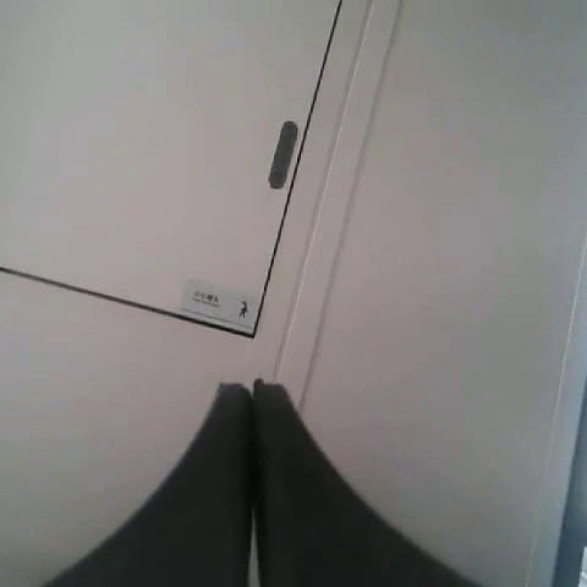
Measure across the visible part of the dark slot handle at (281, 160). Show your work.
Actual size ≈ 13.0 cm
Opposite edges: (274, 189), (292, 121)
Size in the image = √((292 − 274)² + (189 − 121)²) = 70 px
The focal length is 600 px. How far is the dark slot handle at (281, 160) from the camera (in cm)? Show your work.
Depth = focal length × actual size / size in the image = 600 × 13.0 / 70 = 111.4 cm
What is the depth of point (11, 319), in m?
0.988
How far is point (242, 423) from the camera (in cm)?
9.8
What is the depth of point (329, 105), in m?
1.117
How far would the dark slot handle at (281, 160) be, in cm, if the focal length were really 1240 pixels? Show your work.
Depth = focal length × actual size / size in the image = 1240 × 13.0 / 70 = 230.3 cm
